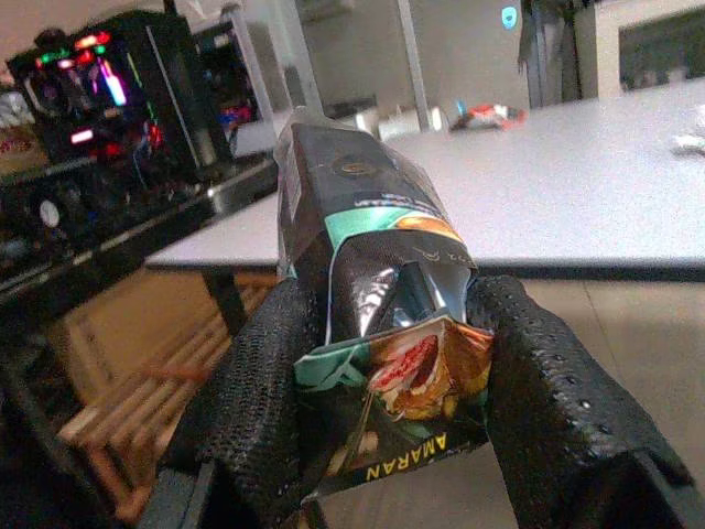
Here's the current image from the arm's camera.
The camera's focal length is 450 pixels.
Prompt: is the spot at pixel (441, 442) further away than 100mm from cam
Answer in JSON.
Response: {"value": false}

Prompt: Tell me whether the spot at pixel (308, 393) is closer to the camera than the spot at pixel (422, 193). Answer in JSON.
Response: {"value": true}

Prompt: checking depth order, the spot at pixel (91, 331) or the spot at pixel (332, 367) nearer the camera? Answer in JSON.
Response: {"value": "spot at pixel (332, 367)"}

Prompt: From the spot at pixel (308, 393), how far is the snack wrapper at (375, 319) (mm)? Answer in JSON.
Response: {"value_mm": 16}

Prompt: Need depth of the snack wrapper at (375, 319) from the camera. Measure in mm. Answer in JSON.
Response: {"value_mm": 76}

Prompt: Find the distance between the spot at pixel (530, 327) and the spot at pixel (494, 303). Measure in mm. Answer in JSON.
Response: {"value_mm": 10}

Prompt: The spot at pixel (494, 303) is how far from the camera (mm)? Answer in JSON.
Response: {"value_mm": 79}

